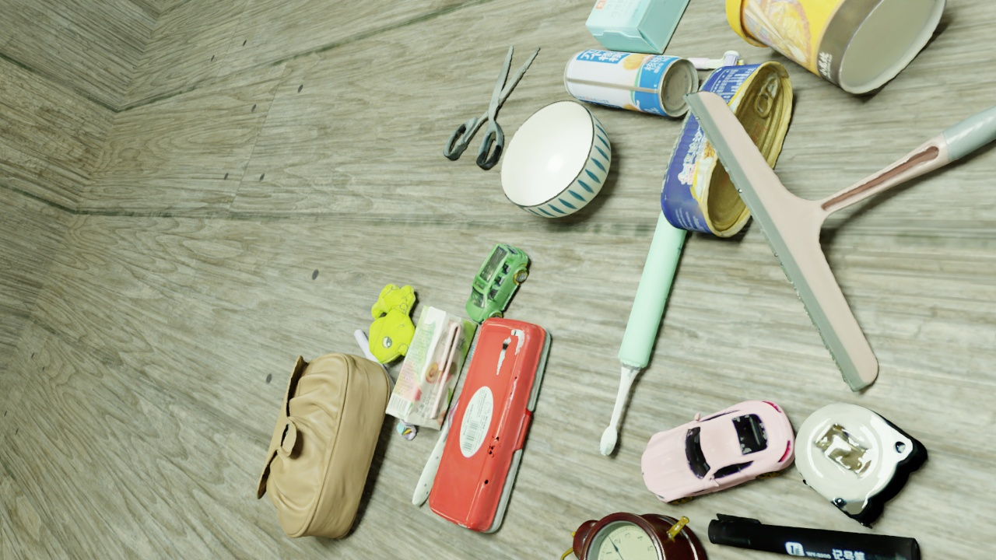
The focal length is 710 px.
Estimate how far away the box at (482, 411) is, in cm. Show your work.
Opposite edges: (521, 321), (461, 527)
True size across the line of sight ≈ 20.7 cm
Size in pixels = √((521 − 461)² + (527 − 321)²) = 215 px
Distance = focal length × true size ÷ size in pixels = 710 × 20.7 ÷ 215 = 68.4 cm
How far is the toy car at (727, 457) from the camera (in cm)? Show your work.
Opposite edges: (641, 471), (793, 428)
True size across the line of sight ≈ 11.6 cm
Size in pixels = √((793 − 641)² + (471 − 428)²) = 158 px
Distance = focal length × true size ÷ size in pixels = 710 × 11.6 ÷ 158 = 52.1 cm
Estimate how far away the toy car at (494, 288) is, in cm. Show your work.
Opposite edges: (519, 248), (473, 320)
True size across the line of sight ≈ 9.0 cm
Size in pixels = √((519 − 473)² + (320 − 248)²) = 85 px
Distance = focal length × true size ÷ size in pixels = 710 × 9.0 ÷ 85 = 75.2 cm
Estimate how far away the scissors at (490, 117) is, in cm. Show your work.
Opposite edges: (535, 50), (492, 167)
True size across the line of sight ≈ 15.4 cm
Size in pixels = √((535 − 492)² + (167 − 50)²) = 125 px
Distance = focal length × true size ÷ size in pixels = 710 × 15.4 ÷ 125 = 87.5 cm
